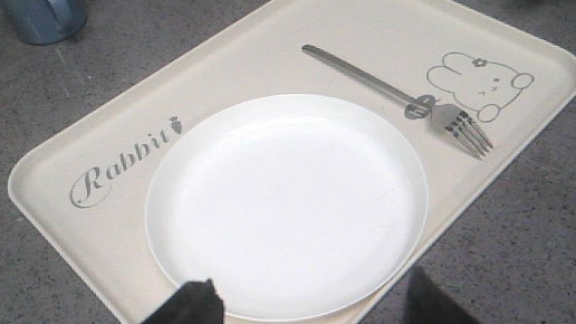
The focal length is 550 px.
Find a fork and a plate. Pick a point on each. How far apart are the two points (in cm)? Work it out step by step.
Fork: at (447, 114), depth ≈ 40.8 cm
Plate: at (290, 200), depth ≈ 37.4 cm
Difference in the image plane ≈ 13.1 cm
Depth difference = 40.8 − 37.4 = 3.4 cm
Total distance = √(difference in the image plane² + depth difference²) = √(13.1² + 3.4²) = 13.5 cm
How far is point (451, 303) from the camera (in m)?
0.106
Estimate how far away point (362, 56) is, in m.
0.467
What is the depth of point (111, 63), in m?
0.482
